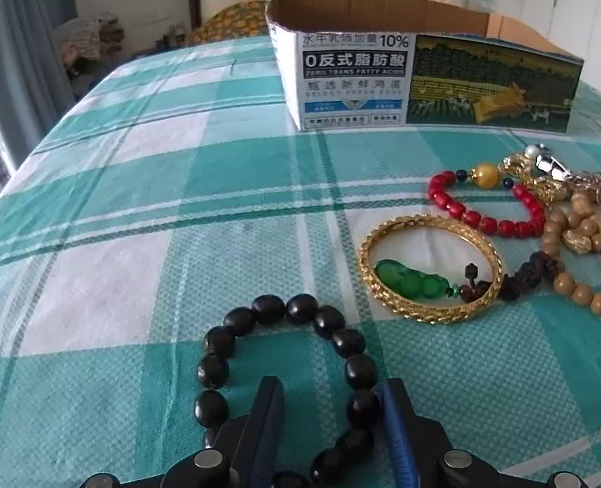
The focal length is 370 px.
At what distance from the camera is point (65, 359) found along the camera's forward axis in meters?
0.13

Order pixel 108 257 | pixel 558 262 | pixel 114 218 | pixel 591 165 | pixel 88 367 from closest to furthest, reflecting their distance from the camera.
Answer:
pixel 88 367
pixel 558 262
pixel 108 257
pixel 114 218
pixel 591 165

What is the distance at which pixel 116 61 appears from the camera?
1.94 m

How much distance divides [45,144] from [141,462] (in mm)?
372

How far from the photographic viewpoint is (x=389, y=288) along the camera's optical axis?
0.15m

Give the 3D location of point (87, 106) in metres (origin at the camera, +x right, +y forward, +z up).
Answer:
(-0.281, 0.406, 0.191)

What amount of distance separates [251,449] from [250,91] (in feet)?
1.15

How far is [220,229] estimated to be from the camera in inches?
7.51

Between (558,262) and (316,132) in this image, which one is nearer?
(558,262)

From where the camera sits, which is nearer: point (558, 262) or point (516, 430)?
point (516, 430)

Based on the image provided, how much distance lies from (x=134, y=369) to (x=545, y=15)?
9.981ft

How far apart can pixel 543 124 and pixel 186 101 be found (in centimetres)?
35.3

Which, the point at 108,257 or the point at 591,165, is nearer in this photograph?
the point at 108,257

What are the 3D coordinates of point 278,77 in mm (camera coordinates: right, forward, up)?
(-27, 390, 190)

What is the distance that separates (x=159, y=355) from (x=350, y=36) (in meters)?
0.23

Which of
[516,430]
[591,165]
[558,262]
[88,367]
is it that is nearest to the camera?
[516,430]

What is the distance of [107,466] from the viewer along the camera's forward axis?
100 millimetres

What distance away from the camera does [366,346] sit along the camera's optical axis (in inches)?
5.27

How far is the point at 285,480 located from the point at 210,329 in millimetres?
65

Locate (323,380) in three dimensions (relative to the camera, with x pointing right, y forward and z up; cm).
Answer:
(0.8, 12.5, -4.8)

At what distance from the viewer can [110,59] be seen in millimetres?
1868

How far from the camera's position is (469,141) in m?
0.26

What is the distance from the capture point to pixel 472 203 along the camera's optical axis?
201mm
